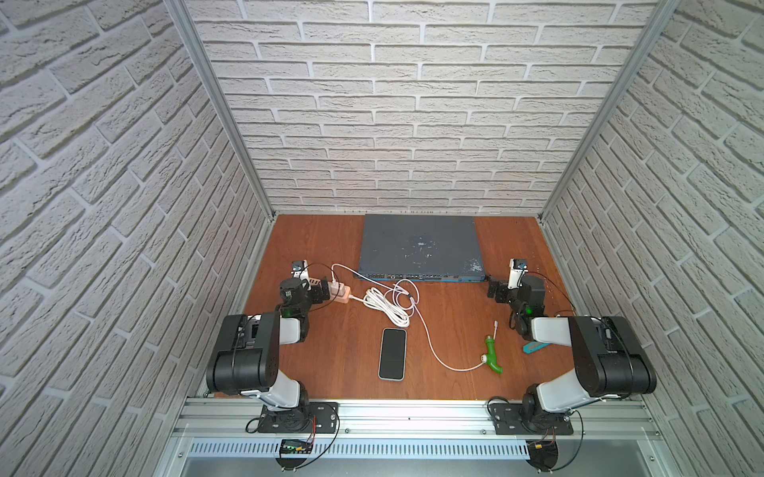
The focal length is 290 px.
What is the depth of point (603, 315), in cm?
92.7
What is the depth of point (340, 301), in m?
0.950
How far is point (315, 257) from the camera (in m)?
1.091
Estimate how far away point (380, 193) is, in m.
1.183
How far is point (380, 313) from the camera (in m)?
0.942
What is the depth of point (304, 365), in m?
0.838
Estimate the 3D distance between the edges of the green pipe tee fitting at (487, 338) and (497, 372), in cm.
9.6
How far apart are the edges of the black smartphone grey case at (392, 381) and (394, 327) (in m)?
0.150
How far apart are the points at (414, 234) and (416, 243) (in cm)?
4.5
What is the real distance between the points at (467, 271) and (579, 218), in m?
0.461
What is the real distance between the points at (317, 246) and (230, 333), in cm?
65.0
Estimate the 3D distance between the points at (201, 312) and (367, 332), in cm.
48.5
